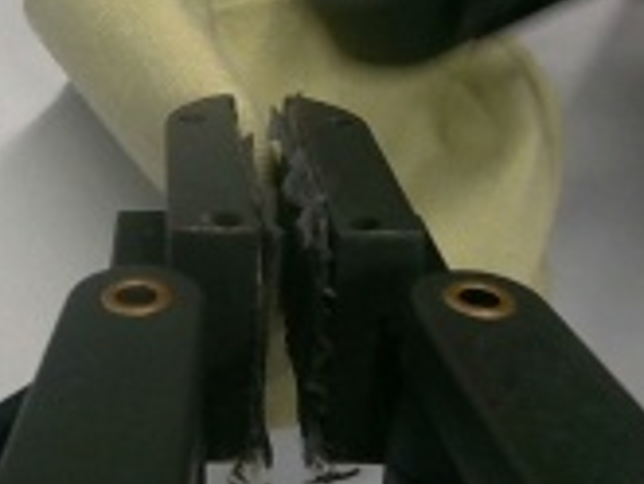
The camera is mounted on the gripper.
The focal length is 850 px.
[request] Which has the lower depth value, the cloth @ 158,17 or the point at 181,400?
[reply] the point at 181,400
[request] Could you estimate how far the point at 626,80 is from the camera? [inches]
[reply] 8.2 in
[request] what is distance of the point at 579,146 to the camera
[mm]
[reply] 193 mm
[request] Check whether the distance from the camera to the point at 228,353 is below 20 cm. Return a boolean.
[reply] true
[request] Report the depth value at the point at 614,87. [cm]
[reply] 20.5 cm
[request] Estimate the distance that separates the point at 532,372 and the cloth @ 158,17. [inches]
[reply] 2.5 in
